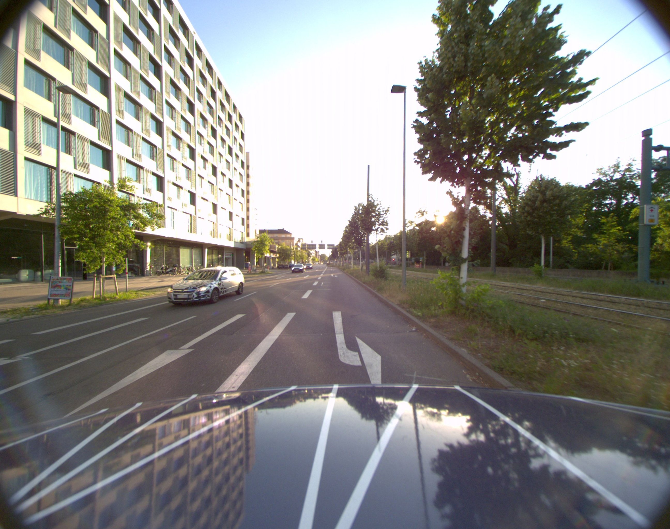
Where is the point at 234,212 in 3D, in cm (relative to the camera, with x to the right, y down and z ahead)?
(-1812, -965, 4175)

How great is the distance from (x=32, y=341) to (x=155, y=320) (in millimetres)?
2414

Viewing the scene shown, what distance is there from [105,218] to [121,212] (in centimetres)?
159

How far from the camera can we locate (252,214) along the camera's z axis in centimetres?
7980

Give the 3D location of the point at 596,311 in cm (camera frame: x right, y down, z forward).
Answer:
(773, 131, 700)

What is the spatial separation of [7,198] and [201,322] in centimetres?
1548

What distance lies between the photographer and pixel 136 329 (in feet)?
21.2

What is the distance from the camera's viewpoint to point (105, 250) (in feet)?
34.0

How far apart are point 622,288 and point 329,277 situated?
754 inches

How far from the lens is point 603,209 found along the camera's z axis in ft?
174

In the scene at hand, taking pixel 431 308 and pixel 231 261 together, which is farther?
pixel 231 261

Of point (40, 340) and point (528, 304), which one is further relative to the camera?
point (528, 304)

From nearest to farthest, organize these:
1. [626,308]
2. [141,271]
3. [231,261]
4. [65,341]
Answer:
[65,341] → [626,308] → [141,271] → [231,261]

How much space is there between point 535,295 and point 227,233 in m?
41.8

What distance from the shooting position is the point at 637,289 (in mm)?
9299

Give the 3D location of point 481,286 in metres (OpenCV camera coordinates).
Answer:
(8.31, 1.10, 13.51)

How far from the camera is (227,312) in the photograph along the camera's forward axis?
836 centimetres

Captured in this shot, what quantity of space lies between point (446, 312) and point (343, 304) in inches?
174

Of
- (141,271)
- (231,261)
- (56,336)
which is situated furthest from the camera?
(231,261)

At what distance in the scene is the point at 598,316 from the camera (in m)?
6.38

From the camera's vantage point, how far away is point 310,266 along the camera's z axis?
55976 mm

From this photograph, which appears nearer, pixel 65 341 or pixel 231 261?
pixel 65 341

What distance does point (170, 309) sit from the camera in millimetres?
9422
